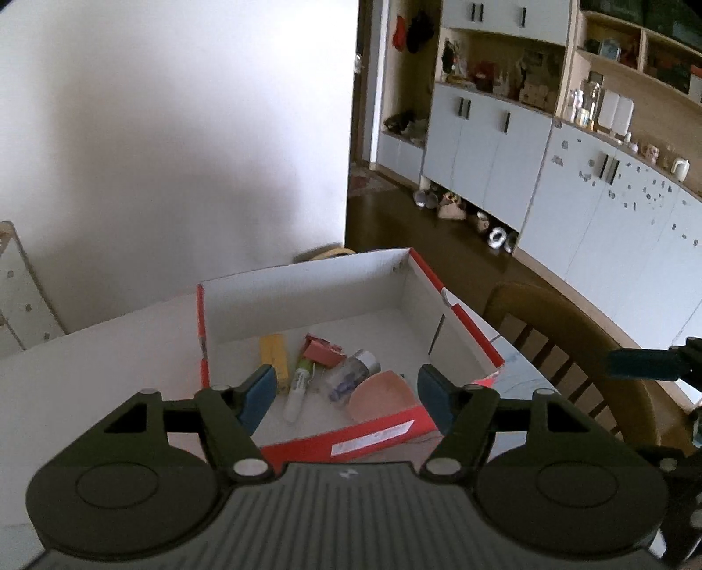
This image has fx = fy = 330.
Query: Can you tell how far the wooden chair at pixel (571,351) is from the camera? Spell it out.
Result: eighteen inches
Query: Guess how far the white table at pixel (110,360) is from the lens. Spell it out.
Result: fourteen inches
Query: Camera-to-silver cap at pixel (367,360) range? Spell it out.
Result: fourteen inches
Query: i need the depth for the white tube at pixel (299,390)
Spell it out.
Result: fourteen inches
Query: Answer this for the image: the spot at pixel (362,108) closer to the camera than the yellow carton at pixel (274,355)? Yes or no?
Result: no
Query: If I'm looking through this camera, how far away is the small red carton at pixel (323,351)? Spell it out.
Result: fifteen inches
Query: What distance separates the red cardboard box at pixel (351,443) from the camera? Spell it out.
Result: ten inches
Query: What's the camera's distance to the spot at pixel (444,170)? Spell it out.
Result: eighty-seven inches
